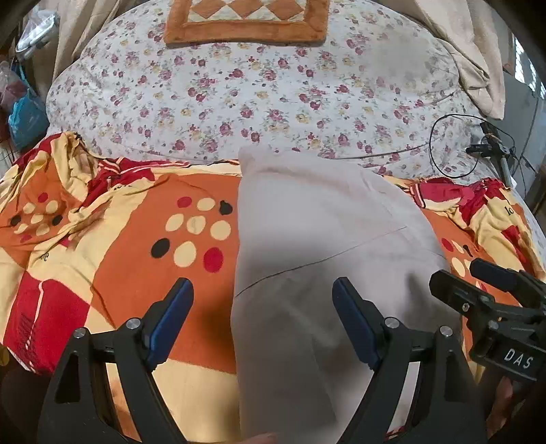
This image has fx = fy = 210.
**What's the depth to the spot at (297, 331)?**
The camera is 0.123 m from the spot at (297, 331).

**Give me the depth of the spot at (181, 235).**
Looks like 0.268 m.

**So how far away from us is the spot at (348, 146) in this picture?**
Estimated at 0.423 m.

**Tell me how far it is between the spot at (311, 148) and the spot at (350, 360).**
That's roughly 0.412 m.

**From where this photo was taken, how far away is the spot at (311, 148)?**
Roughly 0.428 m.

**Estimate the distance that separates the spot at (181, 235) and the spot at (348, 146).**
Estimated: 0.388 m.

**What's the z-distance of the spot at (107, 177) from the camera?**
The camera is 0.389 m from the spot at (107, 177).

